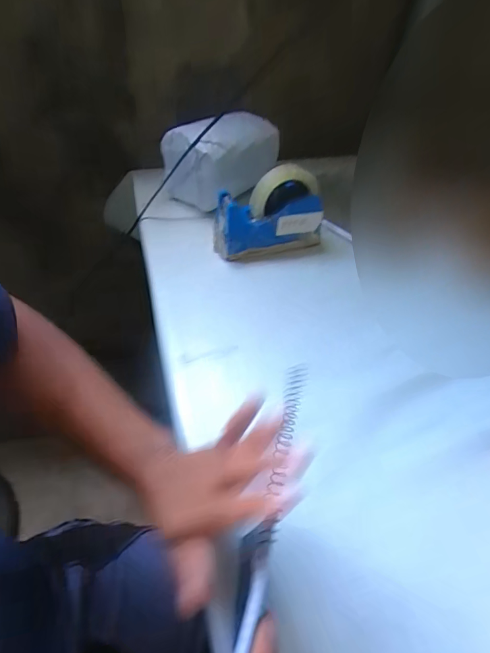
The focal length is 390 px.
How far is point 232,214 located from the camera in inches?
22.05

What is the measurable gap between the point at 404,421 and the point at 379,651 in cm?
20.5

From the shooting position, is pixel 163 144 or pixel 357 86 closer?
pixel 163 144

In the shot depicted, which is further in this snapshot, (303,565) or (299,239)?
(299,239)

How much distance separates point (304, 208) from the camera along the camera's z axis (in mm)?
578

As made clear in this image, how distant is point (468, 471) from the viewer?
0.397 m

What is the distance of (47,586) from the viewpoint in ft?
1.235

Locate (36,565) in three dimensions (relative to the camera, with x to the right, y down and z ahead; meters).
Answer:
(-0.205, 0.235, 0.386)

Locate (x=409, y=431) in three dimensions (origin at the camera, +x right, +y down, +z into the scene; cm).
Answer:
(17.6, 11.2, 42.0)

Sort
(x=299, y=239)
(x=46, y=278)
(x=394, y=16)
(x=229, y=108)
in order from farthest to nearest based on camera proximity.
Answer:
(x=46, y=278), (x=394, y=16), (x=229, y=108), (x=299, y=239)

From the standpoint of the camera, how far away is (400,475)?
0.397m

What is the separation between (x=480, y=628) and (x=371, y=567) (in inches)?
3.39

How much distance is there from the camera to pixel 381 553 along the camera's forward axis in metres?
0.347

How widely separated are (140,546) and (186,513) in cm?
25.8

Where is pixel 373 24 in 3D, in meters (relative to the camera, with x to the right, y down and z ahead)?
(0.250, -0.587, 0.764)

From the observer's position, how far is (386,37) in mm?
820

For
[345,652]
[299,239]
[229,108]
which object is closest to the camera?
[345,652]

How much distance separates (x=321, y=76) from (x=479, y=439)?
30.95 inches

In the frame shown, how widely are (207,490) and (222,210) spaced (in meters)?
0.414

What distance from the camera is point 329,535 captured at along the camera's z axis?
34.8 cm

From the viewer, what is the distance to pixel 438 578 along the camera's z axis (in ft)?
1.099

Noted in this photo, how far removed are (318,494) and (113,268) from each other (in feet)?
2.757

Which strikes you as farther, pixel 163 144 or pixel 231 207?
pixel 163 144
